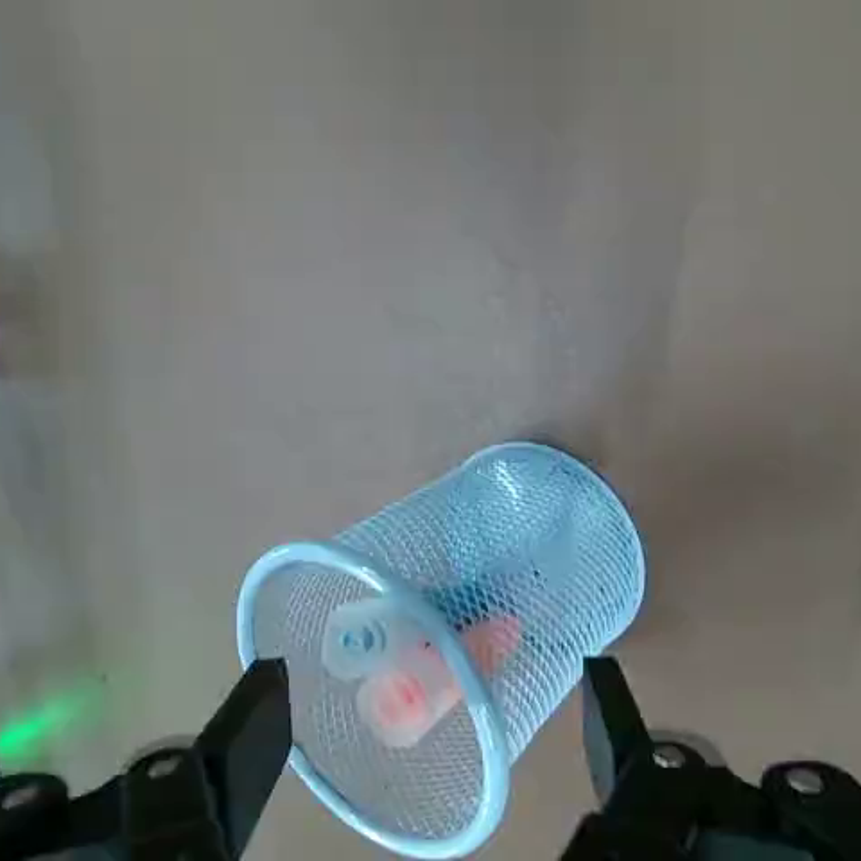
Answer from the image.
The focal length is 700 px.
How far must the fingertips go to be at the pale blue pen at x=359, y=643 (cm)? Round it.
2 centimeters
